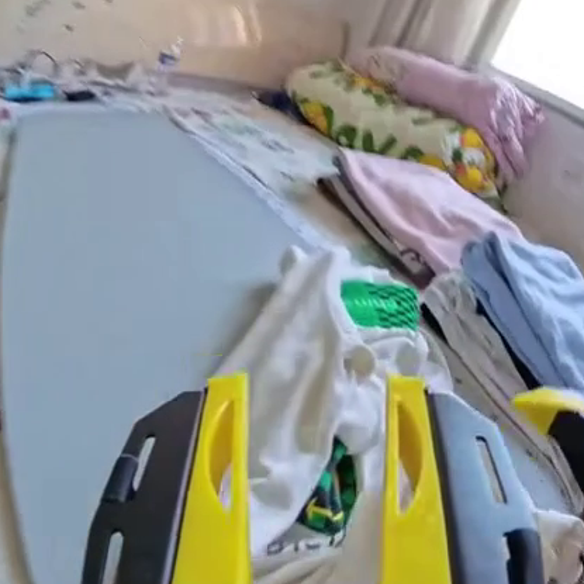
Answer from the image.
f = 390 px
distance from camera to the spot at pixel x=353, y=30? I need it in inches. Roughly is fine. About 88 in from the camera.
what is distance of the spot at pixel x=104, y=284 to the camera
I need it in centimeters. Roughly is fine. About 43 cm from the camera.
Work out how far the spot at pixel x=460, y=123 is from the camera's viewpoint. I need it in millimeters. 1387 mm.
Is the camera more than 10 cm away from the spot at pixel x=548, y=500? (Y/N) Y
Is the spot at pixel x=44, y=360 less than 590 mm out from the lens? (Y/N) Y
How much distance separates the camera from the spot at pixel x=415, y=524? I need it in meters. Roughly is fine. I'd say 0.07 m.
